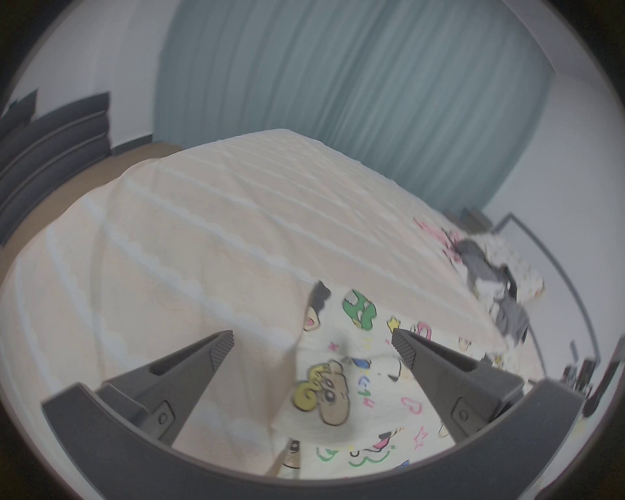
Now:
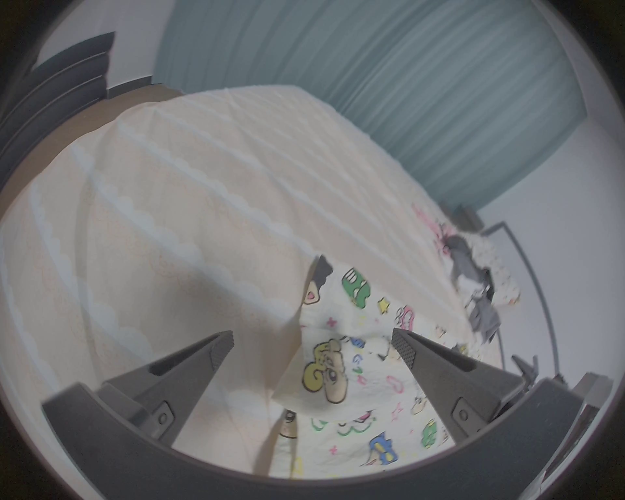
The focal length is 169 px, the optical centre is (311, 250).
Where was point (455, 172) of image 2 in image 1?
[450, 177]
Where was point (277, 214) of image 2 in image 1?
[273, 247]
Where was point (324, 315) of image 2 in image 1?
[325, 340]
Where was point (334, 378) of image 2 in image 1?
[332, 399]
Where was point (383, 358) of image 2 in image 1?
[395, 379]
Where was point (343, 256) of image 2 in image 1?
[343, 280]
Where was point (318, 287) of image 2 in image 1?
[317, 313]
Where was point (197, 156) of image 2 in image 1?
[197, 203]
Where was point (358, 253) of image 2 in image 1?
[360, 275]
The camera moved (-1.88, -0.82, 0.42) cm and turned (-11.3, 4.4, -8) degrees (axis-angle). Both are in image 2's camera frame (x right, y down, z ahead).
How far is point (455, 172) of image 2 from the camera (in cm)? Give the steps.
Same point in image 1: (450, 177)
Lens distortion: too large to triangulate
Estimated depth ~ 113.6 cm
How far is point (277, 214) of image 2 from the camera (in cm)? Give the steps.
Same point in image 1: (273, 247)
Lens distortion: small
Without the rotation = (273, 247) rotated by (11.3, -4.4, 8) degrees = (261, 206)
Disparity in x = 261 - 277 = -16 px
Pixels from centre = 261 - 311 = -50 px
Depth = (focal length * move right - pixels from centre * move ahead) / disparity = (169 * (-1.88) - (-50) * 0.42) / (-16) = (-317.72 - (-21)) / (-16) = -296.72 / (-16) = 18.5 cm
